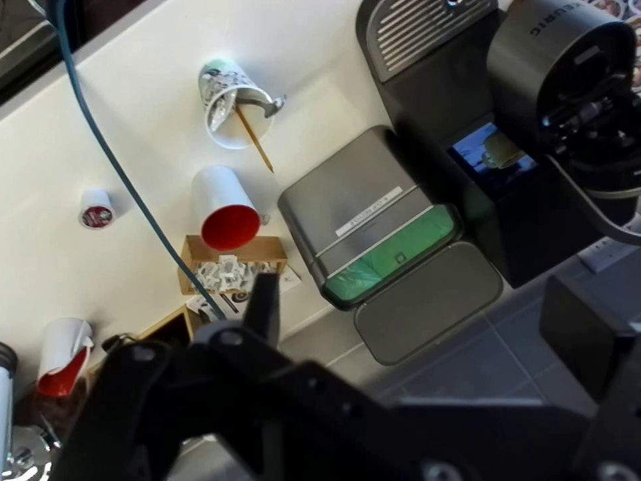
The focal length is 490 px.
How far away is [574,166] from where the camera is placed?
0.529 metres

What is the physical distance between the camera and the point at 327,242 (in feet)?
2.486

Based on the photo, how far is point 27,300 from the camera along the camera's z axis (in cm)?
81.4

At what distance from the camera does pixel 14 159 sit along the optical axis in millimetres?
637

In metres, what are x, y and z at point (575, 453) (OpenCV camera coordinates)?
(0.040, 0.034, 0.078)

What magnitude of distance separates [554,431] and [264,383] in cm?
5.4

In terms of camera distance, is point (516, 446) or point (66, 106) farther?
point (66, 106)

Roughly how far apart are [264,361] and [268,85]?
2.125 ft

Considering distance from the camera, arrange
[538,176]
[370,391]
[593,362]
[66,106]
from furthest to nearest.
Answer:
[370,391] → [66,106] → [538,176] → [593,362]

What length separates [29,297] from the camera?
2.670ft

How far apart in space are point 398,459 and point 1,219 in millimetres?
775

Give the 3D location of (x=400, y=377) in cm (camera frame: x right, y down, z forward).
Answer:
(14.1, 24.0, 85.9)

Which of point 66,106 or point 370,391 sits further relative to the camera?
point 370,391

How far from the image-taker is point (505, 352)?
0.809 metres

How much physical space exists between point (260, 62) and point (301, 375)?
0.641 metres

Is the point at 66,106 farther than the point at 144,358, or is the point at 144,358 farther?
the point at 66,106

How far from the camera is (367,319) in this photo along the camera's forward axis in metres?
0.792

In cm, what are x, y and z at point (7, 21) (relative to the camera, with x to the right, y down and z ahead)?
(-41.6, -29.2, 65.0)

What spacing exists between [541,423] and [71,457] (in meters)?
0.083

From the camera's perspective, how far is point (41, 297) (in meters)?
0.822

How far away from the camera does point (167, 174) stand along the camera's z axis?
74.5 centimetres

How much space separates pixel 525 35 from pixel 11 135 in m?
0.614

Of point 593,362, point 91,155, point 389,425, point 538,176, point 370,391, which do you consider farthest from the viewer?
point 370,391
